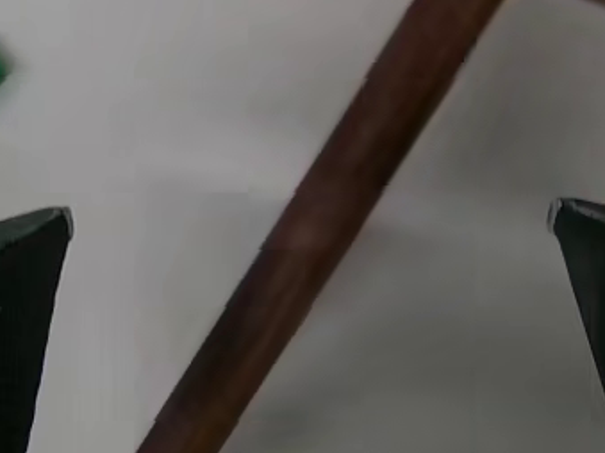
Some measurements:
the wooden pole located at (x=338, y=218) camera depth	4.3 in
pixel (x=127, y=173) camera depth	6.2 in
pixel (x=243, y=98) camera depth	6.1 in
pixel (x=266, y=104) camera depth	6.0 in
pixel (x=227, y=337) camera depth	4.3 in
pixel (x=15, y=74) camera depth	6.6 in
